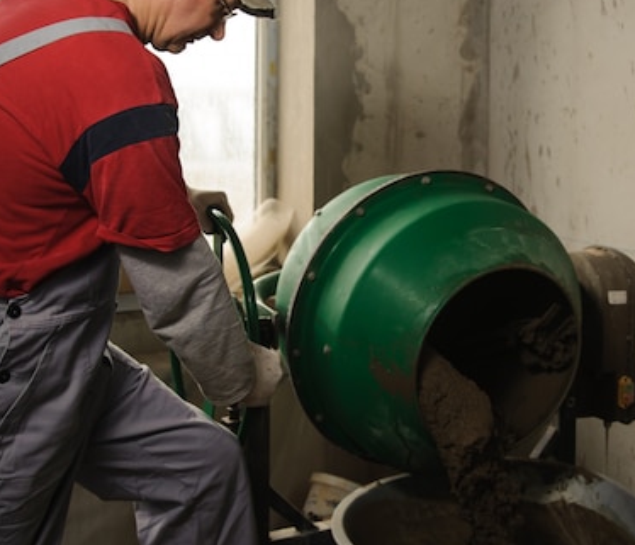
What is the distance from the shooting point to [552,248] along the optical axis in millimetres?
1677

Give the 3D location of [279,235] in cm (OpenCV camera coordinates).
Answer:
(-11, -10, 261)

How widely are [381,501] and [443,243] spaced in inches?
20.6

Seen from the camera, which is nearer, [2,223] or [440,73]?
[2,223]

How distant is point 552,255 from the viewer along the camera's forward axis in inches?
65.8

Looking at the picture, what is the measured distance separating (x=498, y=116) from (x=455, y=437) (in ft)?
4.66

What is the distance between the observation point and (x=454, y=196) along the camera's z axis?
165cm

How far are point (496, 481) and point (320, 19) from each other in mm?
1455

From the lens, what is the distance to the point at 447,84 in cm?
275

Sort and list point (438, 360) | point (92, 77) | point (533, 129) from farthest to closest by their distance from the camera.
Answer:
point (533, 129) → point (438, 360) → point (92, 77)

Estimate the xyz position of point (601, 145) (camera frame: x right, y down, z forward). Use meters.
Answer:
(0.70, -0.32, 2.29)

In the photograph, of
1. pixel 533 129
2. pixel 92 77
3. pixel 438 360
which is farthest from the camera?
pixel 533 129

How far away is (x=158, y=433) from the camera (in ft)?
5.66

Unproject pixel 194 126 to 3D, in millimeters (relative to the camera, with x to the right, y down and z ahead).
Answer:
(-347, -413, 2665)

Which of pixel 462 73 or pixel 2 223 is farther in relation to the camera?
pixel 462 73

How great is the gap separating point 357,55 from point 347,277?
1.19 meters

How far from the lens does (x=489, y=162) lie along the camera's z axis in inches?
110

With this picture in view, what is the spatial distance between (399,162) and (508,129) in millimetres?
326

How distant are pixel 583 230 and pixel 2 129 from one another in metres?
1.52

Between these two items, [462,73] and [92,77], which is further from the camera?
[462,73]

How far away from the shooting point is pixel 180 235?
139 centimetres

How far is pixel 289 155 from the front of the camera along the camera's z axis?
272 centimetres

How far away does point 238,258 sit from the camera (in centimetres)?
182
